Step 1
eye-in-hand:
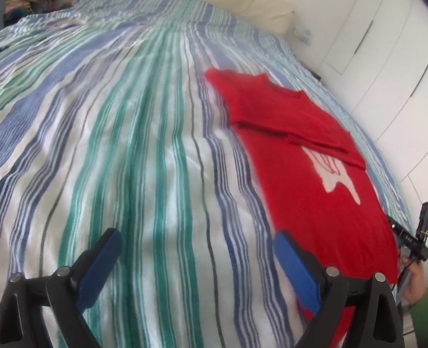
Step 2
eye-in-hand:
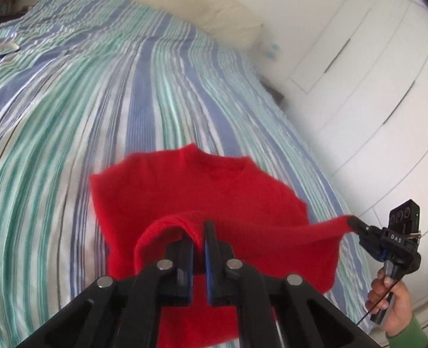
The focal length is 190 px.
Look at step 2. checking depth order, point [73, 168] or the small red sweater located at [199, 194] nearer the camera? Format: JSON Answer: {"estimate": "point [73, 168]"}
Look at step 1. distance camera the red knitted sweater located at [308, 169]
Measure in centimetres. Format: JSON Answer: {"estimate_cm": 24.8}
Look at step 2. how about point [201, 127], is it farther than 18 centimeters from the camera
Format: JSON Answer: {"estimate": true}
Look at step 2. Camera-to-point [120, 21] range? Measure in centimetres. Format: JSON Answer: {"estimate_cm": 75.6}
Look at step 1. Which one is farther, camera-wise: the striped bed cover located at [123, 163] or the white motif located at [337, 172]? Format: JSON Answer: {"estimate": "white motif"}
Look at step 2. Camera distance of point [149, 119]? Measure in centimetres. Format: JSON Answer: {"estimate_cm": 34.7}
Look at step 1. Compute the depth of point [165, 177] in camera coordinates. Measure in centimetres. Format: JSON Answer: {"estimate_cm": 15.1}
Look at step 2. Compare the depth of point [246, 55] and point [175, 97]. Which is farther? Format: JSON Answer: {"estimate": "point [246, 55]"}
